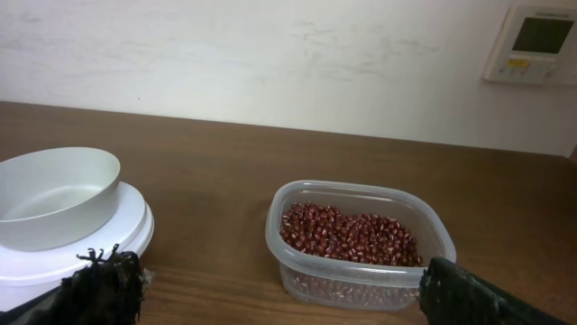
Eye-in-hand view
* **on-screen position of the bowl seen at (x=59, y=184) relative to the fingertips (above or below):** above
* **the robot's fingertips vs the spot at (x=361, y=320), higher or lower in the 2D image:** higher
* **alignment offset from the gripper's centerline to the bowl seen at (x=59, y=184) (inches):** 10 left / 3 down
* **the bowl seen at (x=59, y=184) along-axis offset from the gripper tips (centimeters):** 20
